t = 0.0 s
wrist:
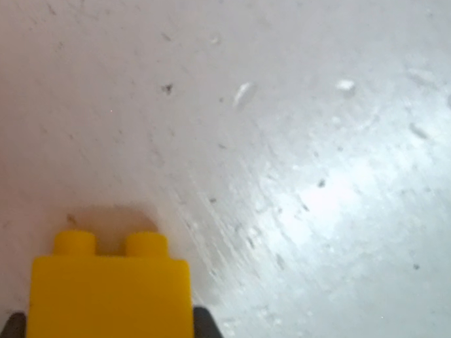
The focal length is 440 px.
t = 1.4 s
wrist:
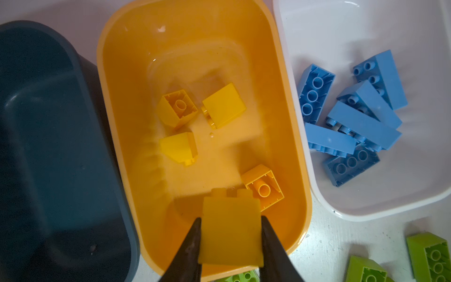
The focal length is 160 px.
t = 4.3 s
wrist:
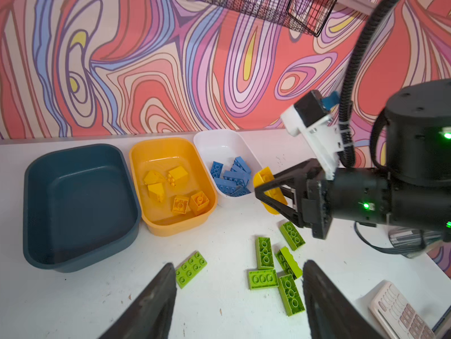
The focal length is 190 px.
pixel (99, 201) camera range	44.5 cm
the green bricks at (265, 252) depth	43.6 cm
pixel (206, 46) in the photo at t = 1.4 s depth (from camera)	20.0 cm
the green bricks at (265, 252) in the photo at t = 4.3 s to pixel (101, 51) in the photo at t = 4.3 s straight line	58.9 cm
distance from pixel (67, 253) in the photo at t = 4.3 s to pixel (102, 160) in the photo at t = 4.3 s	20.2 cm
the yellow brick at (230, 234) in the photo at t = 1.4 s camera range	8.0 cm
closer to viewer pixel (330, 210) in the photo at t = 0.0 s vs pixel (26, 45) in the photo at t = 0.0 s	pixel (26, 45) in the photo at t = 0.0 s
